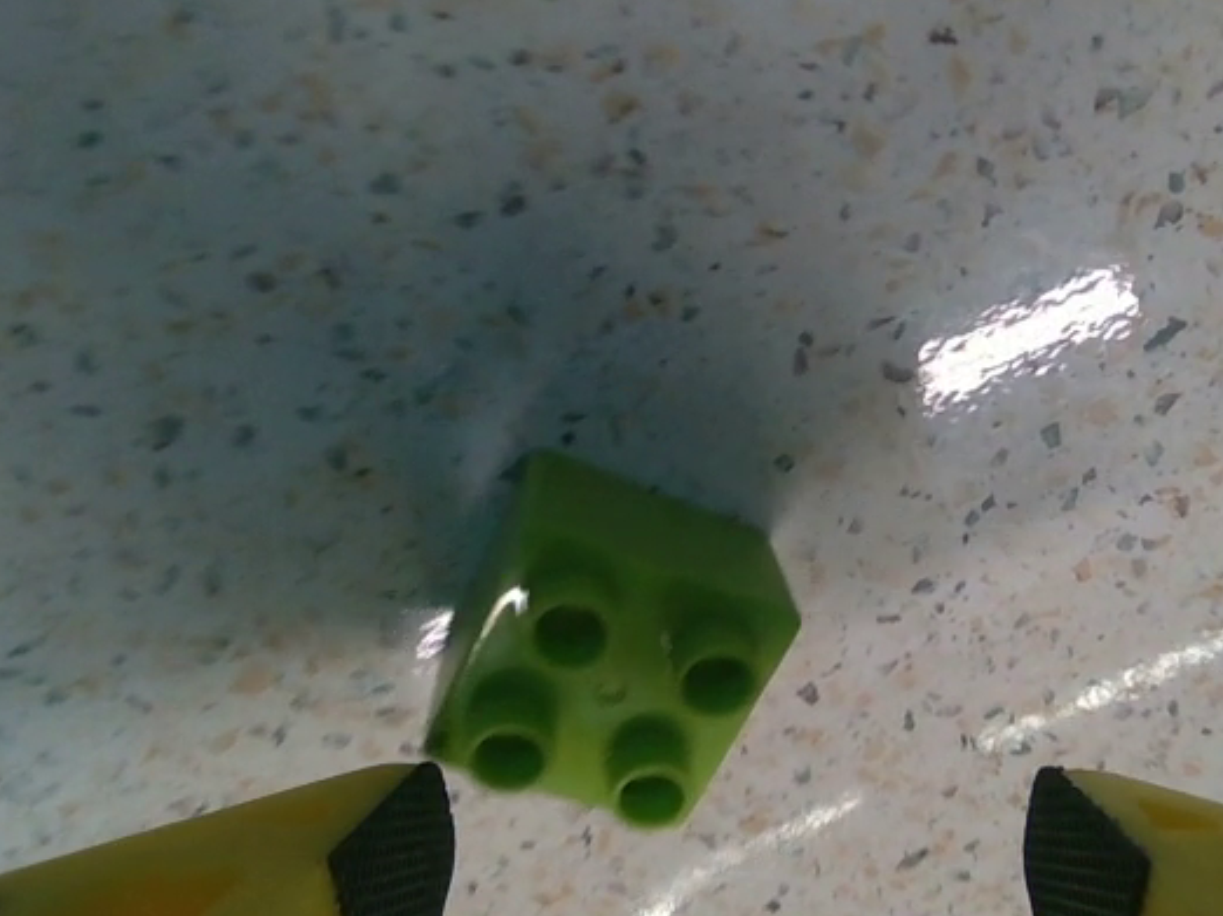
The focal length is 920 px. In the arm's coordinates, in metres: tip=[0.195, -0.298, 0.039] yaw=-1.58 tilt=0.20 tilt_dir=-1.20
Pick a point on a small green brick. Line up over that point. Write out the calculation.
Small green brick: pixel (612, 668)
Going straight down, the gripper lands at: (724, 756)
Offset right in the picture ≈ -0.011 m
Offset up in the picture ≈ 0.013 m
Picture right, in the arm's axes = (cos(yaw), sin(yaw)) = (cos(-1.58), sin(-1.58)) = (-0.009, -1.000)
Picture up, in the arm's axes = (-sin(yaw), cos(yaw)) = (1.000, -0.009)
Move = offset right × picture right + offset up × picture up = -0.011 × (-0.009, -1.000) + 0.013 × (1.000, -0.009) = (0.013, 0.011) m
Goal = tip + move = (0.195, -0.298) + (0.013, 0.011) = (0.208, -0.287) m
Distance to move = √(0.013² + 0.011²) = 0.017 m
Lined up to begin with (within 0.02 m)? 0.017 < 0.02, so yes
